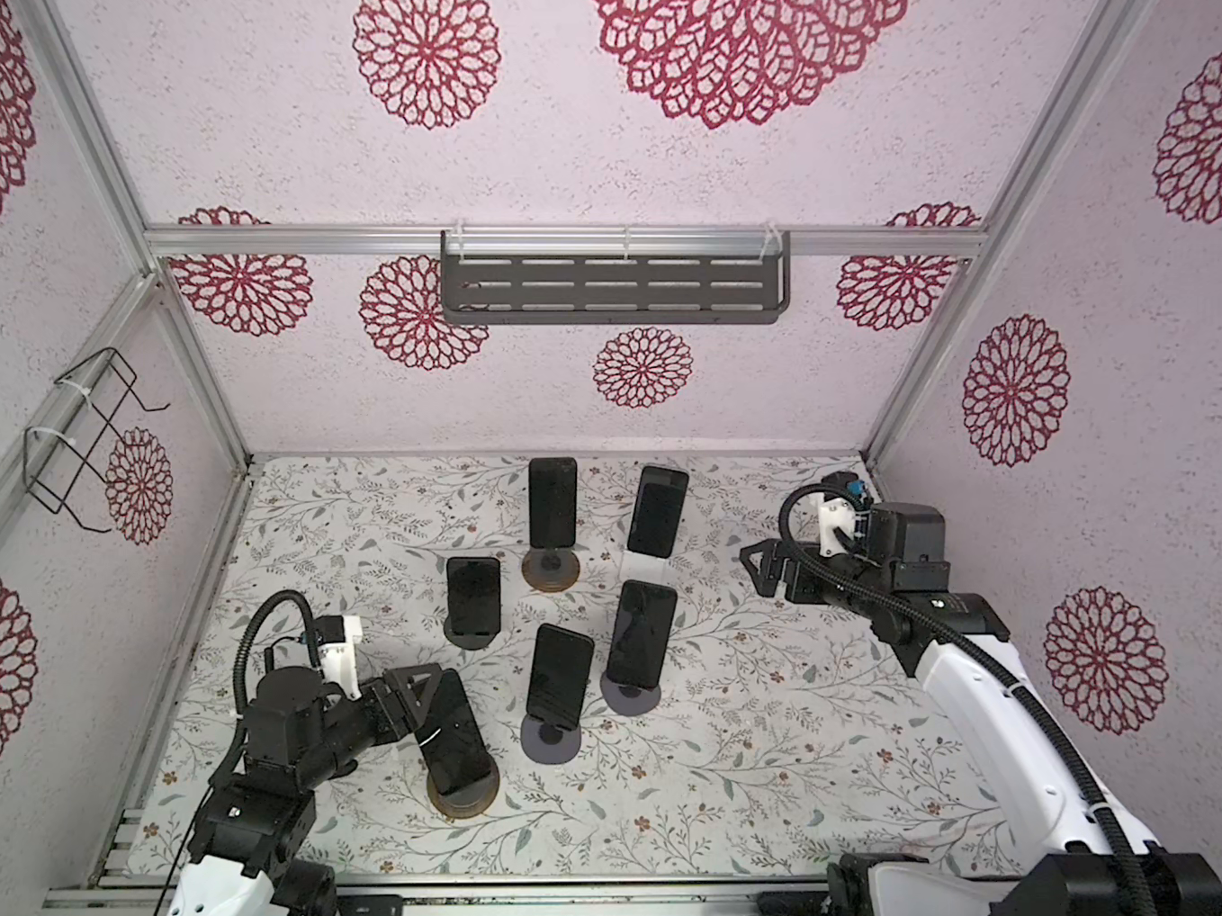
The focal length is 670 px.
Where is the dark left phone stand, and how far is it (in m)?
(463, 632), 0.961 m
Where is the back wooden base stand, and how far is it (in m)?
(547, 570), 1.074 m
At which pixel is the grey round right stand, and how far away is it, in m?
(625, 698), 0.937 m
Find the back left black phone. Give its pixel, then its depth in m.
(552, 489), 0.976 m
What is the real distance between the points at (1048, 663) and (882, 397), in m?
0.52
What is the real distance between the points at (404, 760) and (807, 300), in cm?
91.2
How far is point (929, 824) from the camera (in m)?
0.83
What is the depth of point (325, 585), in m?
1.06
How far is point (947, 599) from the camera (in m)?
0.58
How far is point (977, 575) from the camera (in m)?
1.01
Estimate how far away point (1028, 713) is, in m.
0.49
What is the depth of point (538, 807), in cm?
84.9
